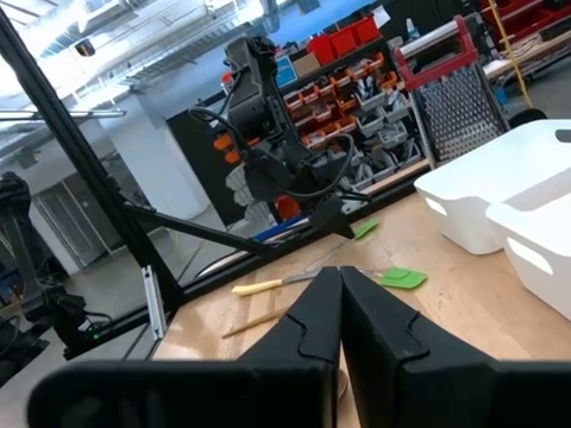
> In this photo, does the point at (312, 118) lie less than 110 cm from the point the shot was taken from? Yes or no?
no
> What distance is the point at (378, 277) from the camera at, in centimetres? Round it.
51
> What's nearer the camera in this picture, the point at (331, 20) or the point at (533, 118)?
point at (533, 118)
